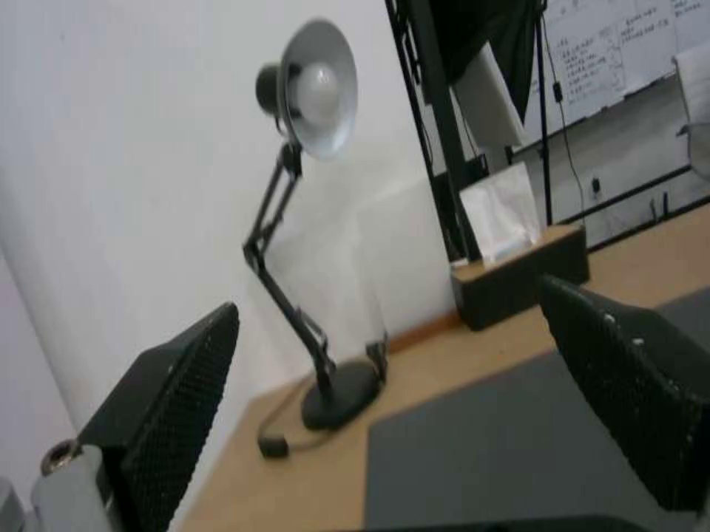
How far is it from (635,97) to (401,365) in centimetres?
298.0

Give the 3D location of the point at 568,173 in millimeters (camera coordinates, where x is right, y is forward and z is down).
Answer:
(1682, 2819, -549)

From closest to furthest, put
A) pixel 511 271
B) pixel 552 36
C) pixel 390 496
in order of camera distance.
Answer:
pixel 390 496 → pixel 511 271 → pixel 552 36

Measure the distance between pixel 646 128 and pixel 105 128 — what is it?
3377mm

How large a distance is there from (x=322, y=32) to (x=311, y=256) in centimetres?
37.1

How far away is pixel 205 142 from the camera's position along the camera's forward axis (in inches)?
29.58

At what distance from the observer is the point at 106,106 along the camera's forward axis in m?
0.752

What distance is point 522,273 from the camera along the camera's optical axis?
674mm

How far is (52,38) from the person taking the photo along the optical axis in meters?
0.739

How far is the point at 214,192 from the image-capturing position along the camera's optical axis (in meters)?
0.770

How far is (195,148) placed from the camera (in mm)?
754

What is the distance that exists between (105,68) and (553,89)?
2.760m

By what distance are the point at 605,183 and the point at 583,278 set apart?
270.3 centimetres

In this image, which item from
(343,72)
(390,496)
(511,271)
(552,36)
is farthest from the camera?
(552,36)

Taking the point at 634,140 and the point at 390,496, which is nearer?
the point at 390,496

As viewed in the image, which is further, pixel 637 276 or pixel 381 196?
pixel 381 196

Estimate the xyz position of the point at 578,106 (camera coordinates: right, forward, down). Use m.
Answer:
(1.665, 2.655, -0.895)

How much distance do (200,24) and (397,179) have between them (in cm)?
46.4

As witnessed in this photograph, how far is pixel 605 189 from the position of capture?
110.76 inches

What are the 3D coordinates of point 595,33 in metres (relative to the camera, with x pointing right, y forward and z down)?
(1.705, 2.522, -1.238)

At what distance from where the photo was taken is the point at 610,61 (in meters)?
2.558

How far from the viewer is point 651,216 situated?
2.767 meters
